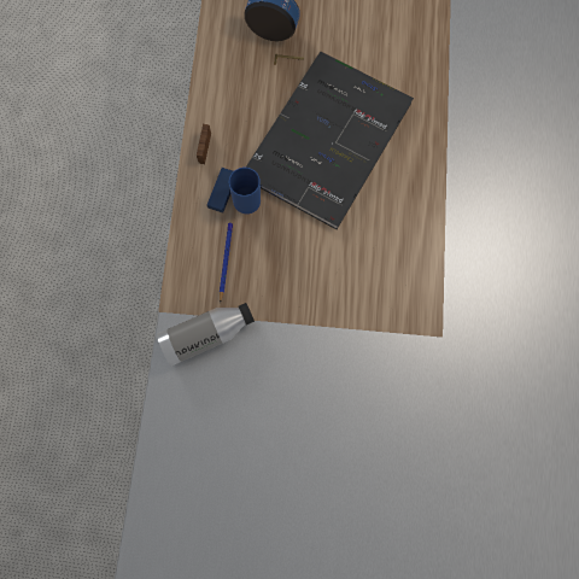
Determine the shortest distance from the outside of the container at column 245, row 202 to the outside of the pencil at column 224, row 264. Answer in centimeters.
about 2.2 cm
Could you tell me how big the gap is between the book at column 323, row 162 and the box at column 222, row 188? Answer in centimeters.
about 0.7 cm
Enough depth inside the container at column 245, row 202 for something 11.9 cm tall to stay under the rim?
nope
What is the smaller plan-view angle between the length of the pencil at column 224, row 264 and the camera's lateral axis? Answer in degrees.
about 84°
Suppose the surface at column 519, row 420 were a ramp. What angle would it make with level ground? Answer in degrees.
about 0°
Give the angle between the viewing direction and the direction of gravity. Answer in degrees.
about 13°
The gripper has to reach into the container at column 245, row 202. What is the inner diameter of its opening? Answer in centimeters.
about 4.2 cm
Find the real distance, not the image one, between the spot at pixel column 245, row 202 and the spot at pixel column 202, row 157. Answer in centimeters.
about 11.1 cm
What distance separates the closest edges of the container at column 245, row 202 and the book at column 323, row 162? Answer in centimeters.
about 0.7 cm
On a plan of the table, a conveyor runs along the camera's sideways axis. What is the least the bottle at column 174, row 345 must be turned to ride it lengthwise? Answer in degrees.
about 24°
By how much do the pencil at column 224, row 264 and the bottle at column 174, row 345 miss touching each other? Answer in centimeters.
about 1.6 cm
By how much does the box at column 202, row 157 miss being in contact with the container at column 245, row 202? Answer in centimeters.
about 6.9 cm
